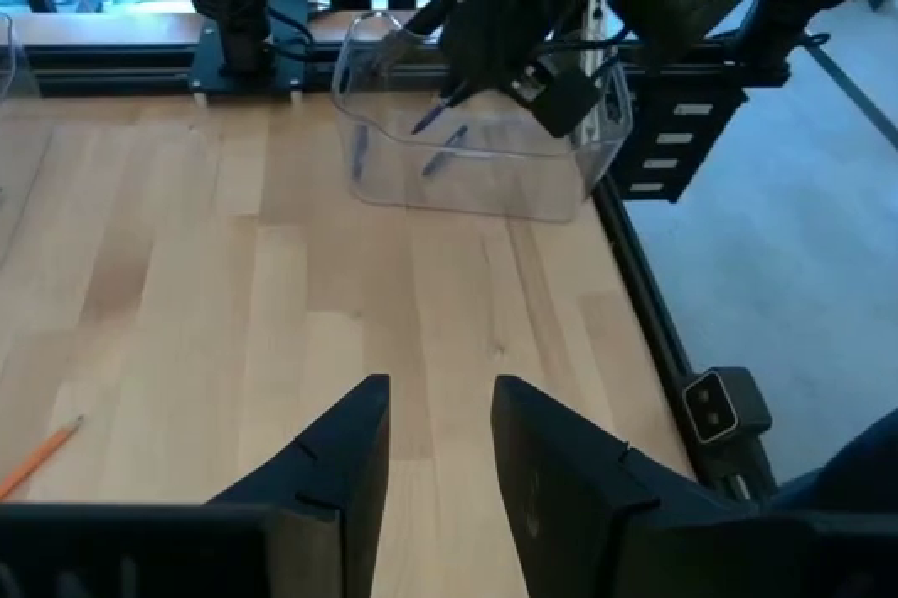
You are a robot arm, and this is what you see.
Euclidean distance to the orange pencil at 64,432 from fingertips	0.39 m
